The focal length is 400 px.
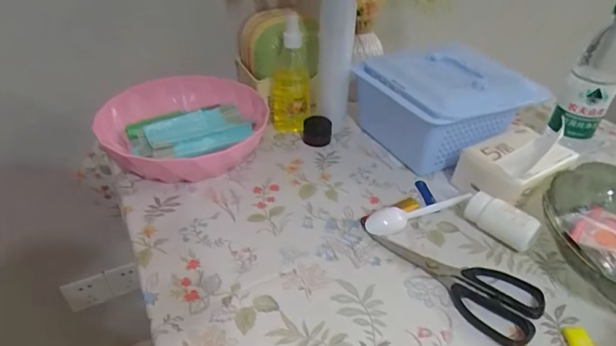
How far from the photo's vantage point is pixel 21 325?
0.85 m

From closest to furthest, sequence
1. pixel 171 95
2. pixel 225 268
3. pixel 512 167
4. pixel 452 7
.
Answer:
1. pixel 225 268
2. pixel 512 167
3. pixel 171 95
4. pixel 452 7

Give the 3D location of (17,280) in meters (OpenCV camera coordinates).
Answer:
(-0.594, 0.221, 0.818)

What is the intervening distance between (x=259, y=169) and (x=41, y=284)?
0.60 metres

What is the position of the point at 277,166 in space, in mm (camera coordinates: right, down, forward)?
(-44, -9, 575)

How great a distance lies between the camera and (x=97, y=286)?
0.87 metres

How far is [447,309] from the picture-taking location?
0.40 meters

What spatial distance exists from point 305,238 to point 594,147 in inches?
20.02

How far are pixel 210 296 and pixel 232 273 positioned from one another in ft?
0.11

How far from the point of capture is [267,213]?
1.658ft

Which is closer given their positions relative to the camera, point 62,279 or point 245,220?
point 245,220

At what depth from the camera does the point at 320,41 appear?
562 mm

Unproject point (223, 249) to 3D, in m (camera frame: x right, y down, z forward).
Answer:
(-0.096, 0.087, 0.455)

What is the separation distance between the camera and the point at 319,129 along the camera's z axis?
0.63 m

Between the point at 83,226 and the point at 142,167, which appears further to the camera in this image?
the point at 83,226

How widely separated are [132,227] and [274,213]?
170 millimetres

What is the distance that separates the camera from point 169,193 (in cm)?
52.7

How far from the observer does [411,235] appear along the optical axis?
1.575 ft

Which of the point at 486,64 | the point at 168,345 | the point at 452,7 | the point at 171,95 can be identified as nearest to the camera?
the point at 168,345

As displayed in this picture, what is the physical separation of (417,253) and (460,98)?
21.9 cm

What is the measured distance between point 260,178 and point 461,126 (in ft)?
0.90

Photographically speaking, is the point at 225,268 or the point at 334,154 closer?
the point at 225,268

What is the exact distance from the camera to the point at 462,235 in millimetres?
481
